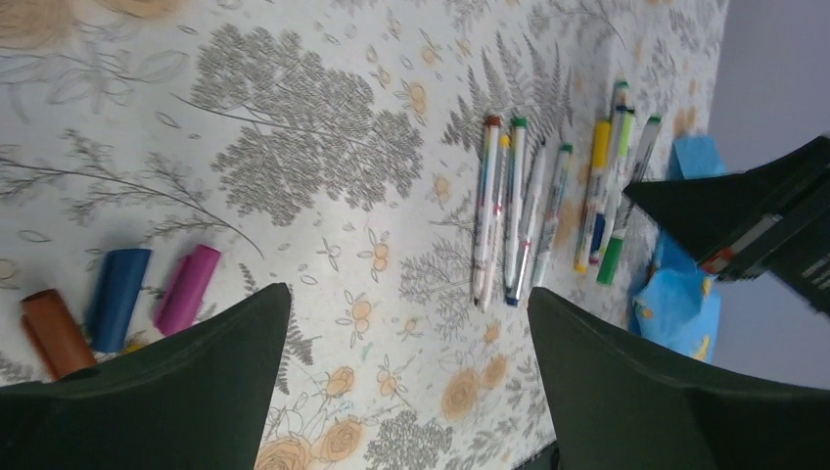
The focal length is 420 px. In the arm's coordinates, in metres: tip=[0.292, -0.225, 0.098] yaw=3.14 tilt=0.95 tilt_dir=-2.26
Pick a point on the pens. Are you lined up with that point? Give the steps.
Pens: pixel (510, 216)
Where the gripper would land if it went straight down: (296, 250)
Gap right in the picture ≈ 0.170 m
Gap up in the picture ≈ 0.003 m
Picture right, in the arm's axes = (cos(yaw), sin(yaw)) = (cos(3.14), sin(3.14)) = (-1.000, 0.002)
Picture up, in the arm's axes = (-sin(yaw), cos(yaw)) = (-0.002, -1.000)
Move = gap right * picture right + gap up * picture up = 0.170 * (-1.000, 0.002) + 0.003 * (-0.002, -1.000) = (-0.170, -0.003) m
Goal = tip + move = (0.292, -0.225) + (-0.170, -0.003) = (0.122, -0.228) m
Distance to move = sqrt((-0.170)^2 + (-0.003)^2) = 0.170 m
Lined up (within 0.02 m)? 0.170 >= 0.02, so no
